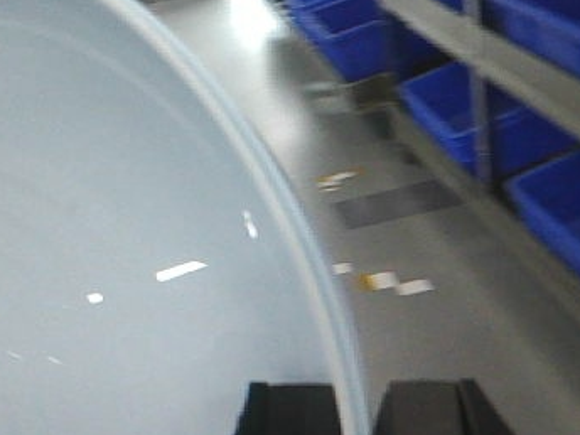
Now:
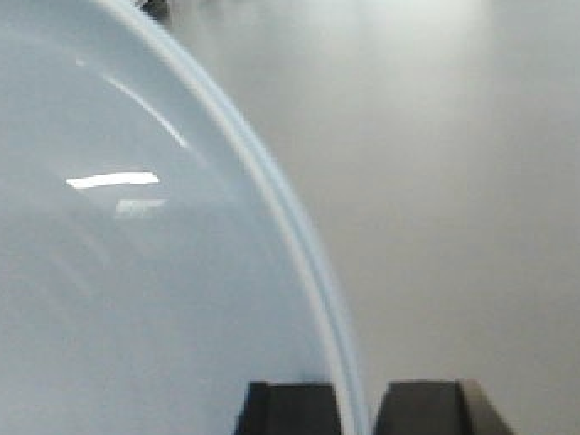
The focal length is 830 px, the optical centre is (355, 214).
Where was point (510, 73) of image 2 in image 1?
hidden
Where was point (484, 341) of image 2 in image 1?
[420, 307]
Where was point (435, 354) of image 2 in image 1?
[377, 321]
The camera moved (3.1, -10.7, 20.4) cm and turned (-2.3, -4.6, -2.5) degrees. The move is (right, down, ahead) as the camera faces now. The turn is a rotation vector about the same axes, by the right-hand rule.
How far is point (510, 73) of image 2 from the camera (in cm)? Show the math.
In image 1: hidden, so can't triangulate
Depth by eye ≈ 282.2 cm
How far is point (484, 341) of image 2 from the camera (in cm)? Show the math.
In image 1: (420, 307)
Lens distortion: small
Without the rotation = (420, 307) rotated by (2.3, 4.6, 2.5) degrees = (484, 278)
Parallax in y = 278 − 341 = -63 px
Pixels from centre = 278 − 214 = 64 px
Depth = (focal length × move down − pixels from centre × move ahead) / parallax = (830 × (-10.7) − 64 × 20.4) / (-63) = (-8881 − 1305.6) / (-63) = -10186.6 / (-63) = 161.7 cm
